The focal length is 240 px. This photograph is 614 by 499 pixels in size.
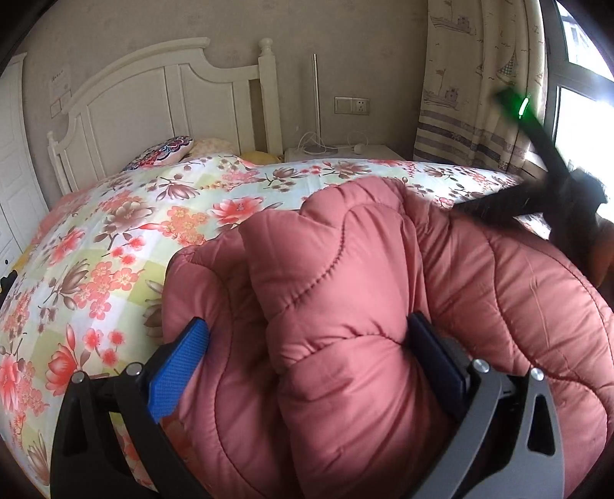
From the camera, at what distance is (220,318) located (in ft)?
0.362

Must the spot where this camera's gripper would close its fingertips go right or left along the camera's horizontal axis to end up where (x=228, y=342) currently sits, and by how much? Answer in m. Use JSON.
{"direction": "left", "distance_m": 0.037}

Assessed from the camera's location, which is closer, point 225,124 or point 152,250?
point 152,250

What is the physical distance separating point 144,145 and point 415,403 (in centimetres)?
135.6

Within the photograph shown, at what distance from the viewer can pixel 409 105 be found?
37.73 inches

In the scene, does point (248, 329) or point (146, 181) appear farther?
point (146, 181)

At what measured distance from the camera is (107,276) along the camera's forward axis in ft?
0.588

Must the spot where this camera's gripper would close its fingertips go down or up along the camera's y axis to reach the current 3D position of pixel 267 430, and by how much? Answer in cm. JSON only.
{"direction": "down", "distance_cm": 4.2}

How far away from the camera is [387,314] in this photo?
0.309 ft

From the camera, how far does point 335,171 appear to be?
0.423 m

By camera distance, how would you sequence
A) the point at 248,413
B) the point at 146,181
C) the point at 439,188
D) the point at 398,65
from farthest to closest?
the point at 398,65 > the point at 439,188 > the point at 146,181 > the point at 248,413

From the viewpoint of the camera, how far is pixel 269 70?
0.790m

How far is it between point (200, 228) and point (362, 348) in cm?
26.6

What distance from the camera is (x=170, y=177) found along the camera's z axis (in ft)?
1.114

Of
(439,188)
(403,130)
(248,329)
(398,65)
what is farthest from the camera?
(403,130)

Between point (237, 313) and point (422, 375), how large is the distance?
9.1cm

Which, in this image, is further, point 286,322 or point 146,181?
point 146,181

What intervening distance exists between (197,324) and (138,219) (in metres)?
0.239

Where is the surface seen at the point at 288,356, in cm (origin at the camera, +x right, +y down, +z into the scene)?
(-0.6, 3.8, 8.1)

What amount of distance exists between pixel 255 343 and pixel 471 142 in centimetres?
93.5

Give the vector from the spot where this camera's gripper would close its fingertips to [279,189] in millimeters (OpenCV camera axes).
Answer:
(-42, -138, 242)

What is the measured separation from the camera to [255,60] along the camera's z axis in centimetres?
77.2

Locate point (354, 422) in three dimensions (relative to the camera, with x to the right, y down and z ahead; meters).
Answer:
(0.017, 0.058, 0.065)

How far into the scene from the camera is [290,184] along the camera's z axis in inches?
15.13

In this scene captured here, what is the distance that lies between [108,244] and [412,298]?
1.011 ft

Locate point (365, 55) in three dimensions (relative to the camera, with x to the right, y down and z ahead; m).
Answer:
(0.280, -0.928, 0.795)

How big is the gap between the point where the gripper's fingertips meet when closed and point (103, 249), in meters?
0.252
